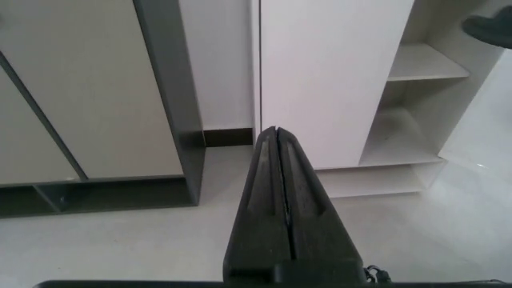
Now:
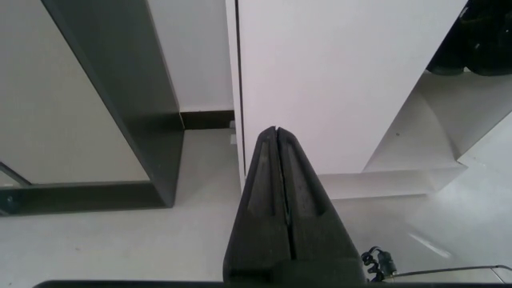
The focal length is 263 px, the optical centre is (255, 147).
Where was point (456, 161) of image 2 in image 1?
[437, 156]
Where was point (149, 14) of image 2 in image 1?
[187, 50]
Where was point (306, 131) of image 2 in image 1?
[309, 125]
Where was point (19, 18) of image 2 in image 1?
[122, 40]
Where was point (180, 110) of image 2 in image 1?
[203, 128]
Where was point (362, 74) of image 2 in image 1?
[347, 76]
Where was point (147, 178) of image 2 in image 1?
[181, 173]
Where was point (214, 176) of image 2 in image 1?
[232, 182]
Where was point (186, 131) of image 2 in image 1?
[207, 148]
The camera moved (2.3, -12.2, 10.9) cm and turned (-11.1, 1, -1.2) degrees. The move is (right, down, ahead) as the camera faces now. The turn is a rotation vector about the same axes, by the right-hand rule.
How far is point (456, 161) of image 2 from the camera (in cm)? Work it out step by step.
Match in image 1: (437, 156)
Lens distortion: small
Corrected for the turn = (437, 156) rotated by (11.1, -1, 1.2) degrees = (433, 109)
Shift in y = 109 - 161 = -52 px
Pixels from centre = 109 - 147 = -38 px
Depth = (focal length * move down - pixels from centre * move ahead) / shift = (263 * (-12.2) - (-38) * 10.9) / (-52) = (-3208.6 - (-414.2)) / (-52) = -2794.4 / (-52) = 53.7 cm
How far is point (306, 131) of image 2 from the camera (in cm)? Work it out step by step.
Match in image 1: (309, 125)
Lens distortion: small
Corrected for the turn = (309, 125) rotated by (11.1, -1, 1.2) degrees = (307, 73)
Shift in y = 73 - 131 = -58 px
Pixels from centre = 73 - 147 = -74 px
Depth = (focal length * move down - pixels from centre * move ahead) / shift = (263 * (-12.2) - (-74) * 10.9) / (-58) = (-3208.6 - (-806.6)) / (-58) = -2402 / (-58) = 41.4 cm
